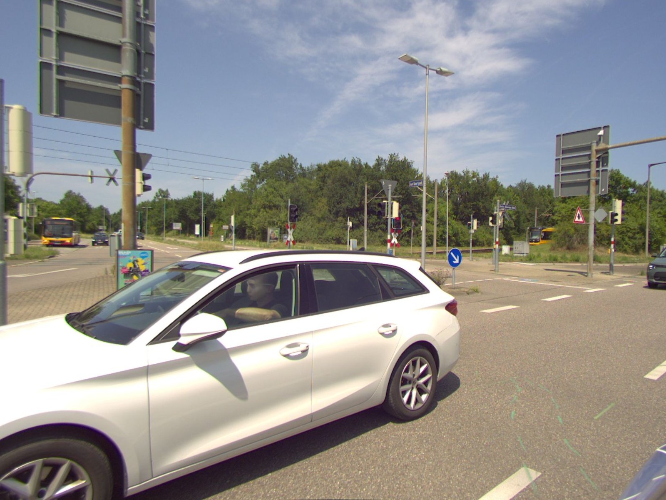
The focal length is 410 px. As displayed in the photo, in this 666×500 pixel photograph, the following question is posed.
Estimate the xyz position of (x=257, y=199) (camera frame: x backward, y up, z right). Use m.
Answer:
(-74.57, 8.69, -13.58)

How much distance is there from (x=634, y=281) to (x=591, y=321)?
10.5 m

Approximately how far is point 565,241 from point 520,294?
137ft

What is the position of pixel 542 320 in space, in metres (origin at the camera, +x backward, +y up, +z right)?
(-8.06, -1.32, 4.10)

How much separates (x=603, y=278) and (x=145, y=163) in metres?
17.8

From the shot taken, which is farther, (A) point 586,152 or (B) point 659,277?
(A) point 586,152

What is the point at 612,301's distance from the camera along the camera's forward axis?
10577mm

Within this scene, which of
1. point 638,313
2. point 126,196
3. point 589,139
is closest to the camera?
point 126,196

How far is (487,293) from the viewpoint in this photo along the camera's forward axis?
39.9 feet

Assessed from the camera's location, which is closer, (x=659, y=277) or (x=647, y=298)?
(x=647, y=298)

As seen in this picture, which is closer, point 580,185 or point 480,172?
point 580,185

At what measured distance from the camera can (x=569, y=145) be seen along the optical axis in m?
19.6

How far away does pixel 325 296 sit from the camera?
4.64 m

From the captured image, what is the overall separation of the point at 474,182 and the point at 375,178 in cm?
2278

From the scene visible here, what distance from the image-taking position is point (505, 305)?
998 centimetres

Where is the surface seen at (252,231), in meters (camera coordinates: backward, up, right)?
(-75.46, 3.20, -14.77)

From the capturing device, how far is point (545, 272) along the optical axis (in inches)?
789

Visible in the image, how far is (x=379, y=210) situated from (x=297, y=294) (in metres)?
11.4

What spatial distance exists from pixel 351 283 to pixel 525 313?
20.1 feet

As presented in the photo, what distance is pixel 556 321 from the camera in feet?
26.1

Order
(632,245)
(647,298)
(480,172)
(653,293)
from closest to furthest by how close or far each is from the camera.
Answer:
(647,298)
(653,293)
(632,245)
(480,172)

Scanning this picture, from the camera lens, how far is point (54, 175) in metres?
28.5

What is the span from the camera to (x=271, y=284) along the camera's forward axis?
11.0 ft
